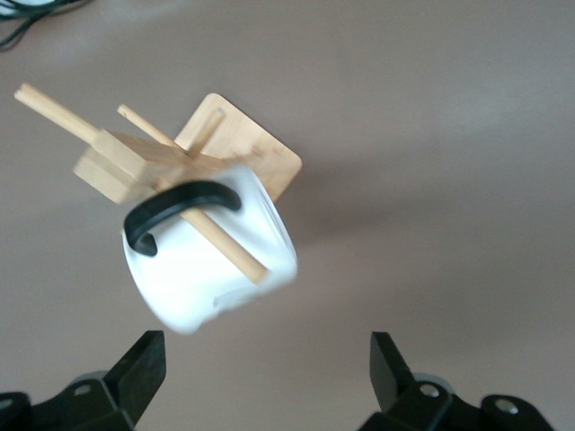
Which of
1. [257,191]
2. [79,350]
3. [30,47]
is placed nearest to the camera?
[257,191]

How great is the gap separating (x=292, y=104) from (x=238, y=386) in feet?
1.411

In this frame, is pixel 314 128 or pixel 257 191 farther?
pixel 314 128

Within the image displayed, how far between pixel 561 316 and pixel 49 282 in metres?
0.776

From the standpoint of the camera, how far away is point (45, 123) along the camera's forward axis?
48.3 centimetres

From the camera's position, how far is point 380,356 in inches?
5.24

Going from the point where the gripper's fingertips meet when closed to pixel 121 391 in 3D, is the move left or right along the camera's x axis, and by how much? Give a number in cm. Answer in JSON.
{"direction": "left", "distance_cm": 4.6}

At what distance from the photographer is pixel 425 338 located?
1.747 ft

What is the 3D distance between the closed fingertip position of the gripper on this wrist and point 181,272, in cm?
8.2

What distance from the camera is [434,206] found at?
510 mm

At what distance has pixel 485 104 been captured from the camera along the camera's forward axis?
1.621 ft

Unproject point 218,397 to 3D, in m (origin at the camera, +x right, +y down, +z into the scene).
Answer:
(-0.111, 0.276, 0.536)

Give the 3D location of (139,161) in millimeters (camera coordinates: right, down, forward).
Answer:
(-70, -27, 161)

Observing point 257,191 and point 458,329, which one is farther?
point 458,329

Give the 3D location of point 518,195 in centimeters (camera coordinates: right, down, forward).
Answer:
(33.8, -3.5, 51.1)

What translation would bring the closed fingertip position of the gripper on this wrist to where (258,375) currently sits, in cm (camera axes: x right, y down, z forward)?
(-3.9, 17.9, 36.9)

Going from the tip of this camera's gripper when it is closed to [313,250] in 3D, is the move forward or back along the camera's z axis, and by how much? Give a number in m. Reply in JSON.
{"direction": "forward", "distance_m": 0.349}

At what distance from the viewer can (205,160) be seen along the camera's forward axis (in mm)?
327

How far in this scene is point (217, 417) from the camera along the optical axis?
0.540 m

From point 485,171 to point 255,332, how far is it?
1.363ft

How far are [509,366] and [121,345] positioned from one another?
601 millimetres

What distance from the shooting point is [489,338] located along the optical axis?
53.5cm

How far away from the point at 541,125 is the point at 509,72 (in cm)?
9.0

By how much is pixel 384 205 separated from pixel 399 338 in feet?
0.677

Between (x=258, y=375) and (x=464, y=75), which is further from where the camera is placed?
(x=258, y=375)

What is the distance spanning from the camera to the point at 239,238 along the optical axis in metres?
0.199

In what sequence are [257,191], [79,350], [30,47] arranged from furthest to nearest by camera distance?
[79,350] → [30,47] → [257,191]
